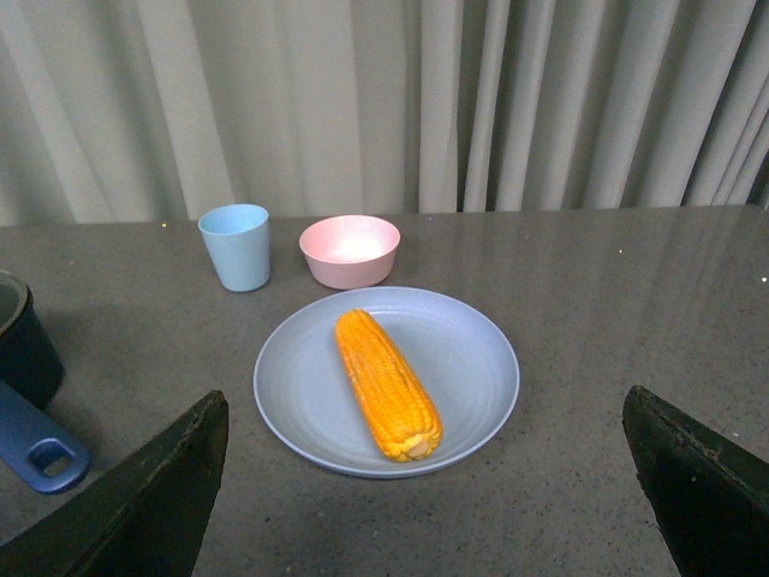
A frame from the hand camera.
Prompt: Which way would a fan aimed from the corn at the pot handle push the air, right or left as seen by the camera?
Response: left

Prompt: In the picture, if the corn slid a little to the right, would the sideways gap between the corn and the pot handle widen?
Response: yes

